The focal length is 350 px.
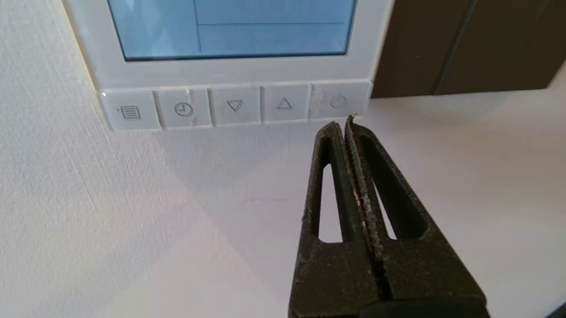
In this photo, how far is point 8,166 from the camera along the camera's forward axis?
5.27 inches

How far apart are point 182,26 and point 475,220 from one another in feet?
0.676

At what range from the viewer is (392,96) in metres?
0.127

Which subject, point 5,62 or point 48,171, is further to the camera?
point 48,171

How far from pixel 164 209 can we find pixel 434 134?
0.425 feet

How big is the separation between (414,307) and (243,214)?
118 mm

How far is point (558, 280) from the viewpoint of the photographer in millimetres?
319

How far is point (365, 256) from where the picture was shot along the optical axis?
0.079 meters

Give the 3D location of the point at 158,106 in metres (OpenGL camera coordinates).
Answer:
(-0.038, 0.016, -0.108)

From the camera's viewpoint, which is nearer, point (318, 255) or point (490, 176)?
point (318, 255)

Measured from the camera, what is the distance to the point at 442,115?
0.152 meters

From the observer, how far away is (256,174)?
0.519 ft

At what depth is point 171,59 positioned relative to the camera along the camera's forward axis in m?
0.099

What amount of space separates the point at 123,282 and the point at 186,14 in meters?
0.162

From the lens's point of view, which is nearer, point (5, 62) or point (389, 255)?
point (389, 255)

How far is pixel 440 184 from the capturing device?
0.186 metres

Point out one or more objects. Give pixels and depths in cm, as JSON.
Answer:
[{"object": "pale blue screen", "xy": [231, 4], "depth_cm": 9.1}, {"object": "power button", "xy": [338, 101], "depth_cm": 11.5}, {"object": "dark brown plate", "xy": [465, 19], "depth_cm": 10.9}]

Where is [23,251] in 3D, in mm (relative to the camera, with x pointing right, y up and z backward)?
(-121, -43, -167)
